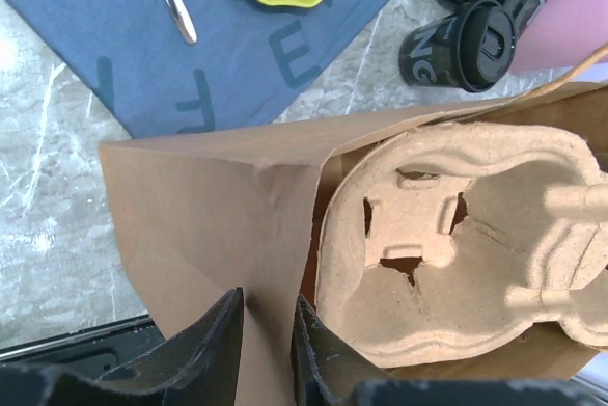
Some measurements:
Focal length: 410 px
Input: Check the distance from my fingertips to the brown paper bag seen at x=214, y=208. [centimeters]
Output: 3.9 centimeters
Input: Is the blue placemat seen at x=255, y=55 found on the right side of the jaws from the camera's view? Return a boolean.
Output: false
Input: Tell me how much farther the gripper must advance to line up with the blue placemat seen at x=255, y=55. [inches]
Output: 12.2 inches
